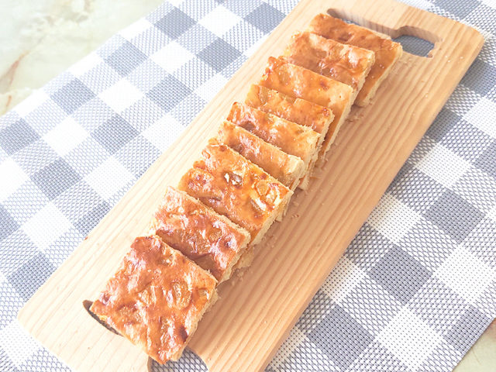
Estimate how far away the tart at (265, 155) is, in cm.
24.1
